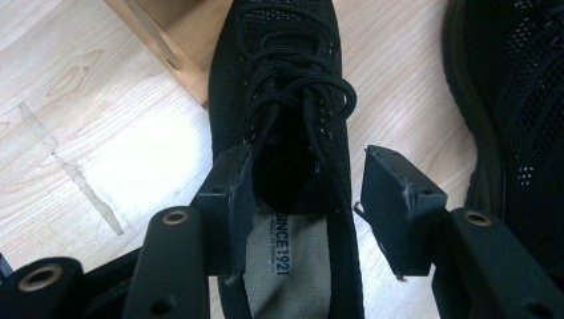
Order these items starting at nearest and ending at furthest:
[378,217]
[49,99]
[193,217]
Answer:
[193,217] < [378,217] < [49,99]

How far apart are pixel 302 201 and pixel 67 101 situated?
22.9 cm

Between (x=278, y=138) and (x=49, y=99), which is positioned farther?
(x=49, y=99)

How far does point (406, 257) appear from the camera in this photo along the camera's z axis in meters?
0.079

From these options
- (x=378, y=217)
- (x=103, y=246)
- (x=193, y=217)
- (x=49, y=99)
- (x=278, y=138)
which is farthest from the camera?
(x=49, y=99)

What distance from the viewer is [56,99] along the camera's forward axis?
249 mm

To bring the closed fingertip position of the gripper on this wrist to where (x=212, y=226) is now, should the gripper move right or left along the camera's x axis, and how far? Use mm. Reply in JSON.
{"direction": "left", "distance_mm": 28}

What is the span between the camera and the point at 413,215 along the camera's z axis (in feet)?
0.246

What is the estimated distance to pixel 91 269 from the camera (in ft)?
0.726

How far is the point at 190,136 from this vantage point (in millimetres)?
239

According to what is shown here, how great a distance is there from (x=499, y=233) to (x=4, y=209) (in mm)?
322

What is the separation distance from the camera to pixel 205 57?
0.246 m

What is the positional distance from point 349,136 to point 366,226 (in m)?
0.073

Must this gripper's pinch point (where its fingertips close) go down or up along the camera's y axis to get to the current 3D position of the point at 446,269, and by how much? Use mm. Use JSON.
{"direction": "down", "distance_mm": 19}

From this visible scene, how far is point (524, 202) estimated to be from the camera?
173 mm

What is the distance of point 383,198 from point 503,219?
0.149m

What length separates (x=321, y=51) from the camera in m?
0.165

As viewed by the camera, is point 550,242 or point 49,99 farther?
point 49,99

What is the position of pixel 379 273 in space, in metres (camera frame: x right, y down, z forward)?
(0.073, 0.085, 0.215)

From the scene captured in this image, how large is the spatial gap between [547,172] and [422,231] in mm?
138

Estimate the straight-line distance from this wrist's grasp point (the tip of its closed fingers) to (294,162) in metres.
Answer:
0.040

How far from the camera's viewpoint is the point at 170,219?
7.2cm

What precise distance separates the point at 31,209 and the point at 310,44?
0.253m

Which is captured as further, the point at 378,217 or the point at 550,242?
the point at 550,242

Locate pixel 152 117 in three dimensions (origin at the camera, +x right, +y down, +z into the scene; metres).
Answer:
(-0.110, -0.036, 0.243)

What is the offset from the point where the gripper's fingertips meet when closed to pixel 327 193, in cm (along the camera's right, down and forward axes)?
(1.5, 1.1, 4.3)

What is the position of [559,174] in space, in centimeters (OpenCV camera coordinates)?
(14.9, 0.8, 15.4)
